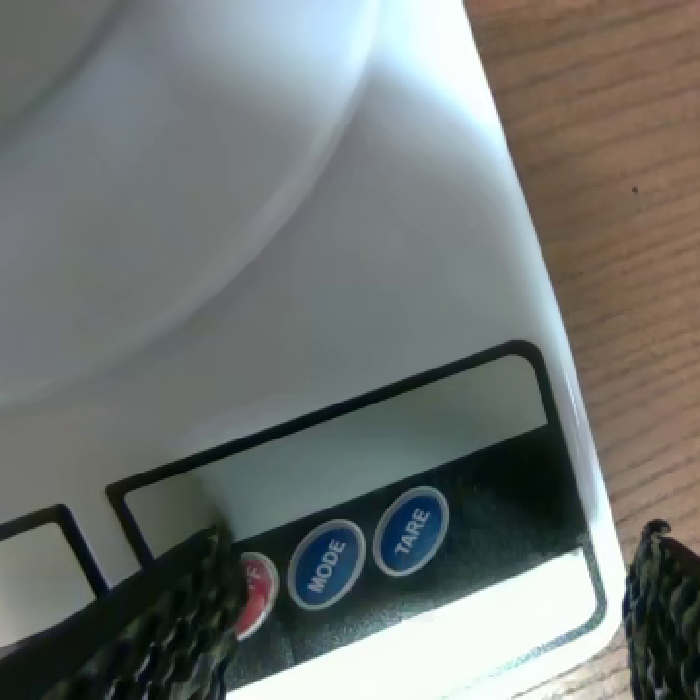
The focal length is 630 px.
Query: From the jaws, how far left or right is the TARE button near [411, 529]? Measure in cm.
Result: 0.3cm left
Query: You're trying to reach the MODE button near [327, 566]. Move left or right?
(A) left (B) right
Result: A
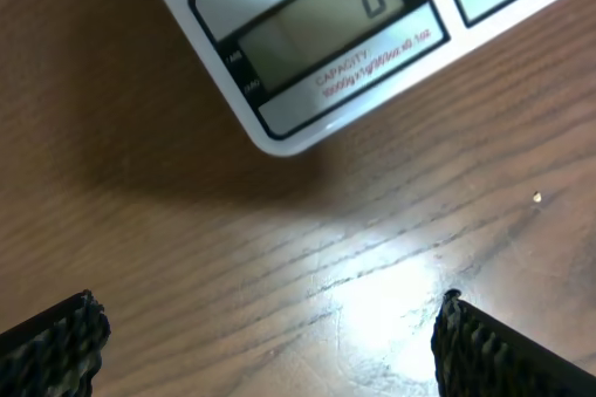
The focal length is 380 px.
Query: From the jaws, how far left or right is the scale near [281, 138]? Measure in cm.
Result: 0.4cm right
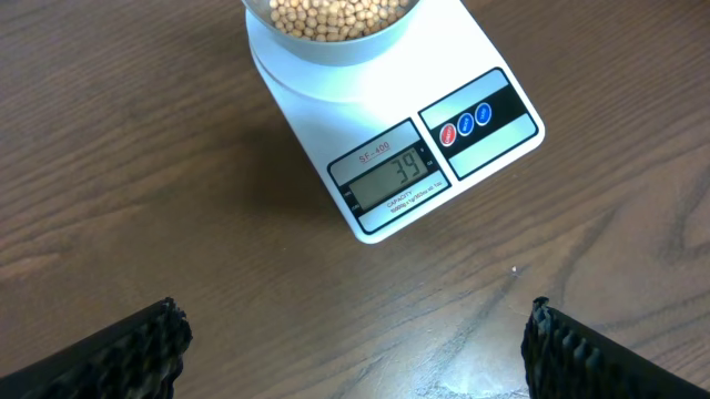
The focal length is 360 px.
Query: From the jaws, how far left or right is the scale near [445, 155]?
(A) 6.0cm right (B) 6.0cm left
Result: A
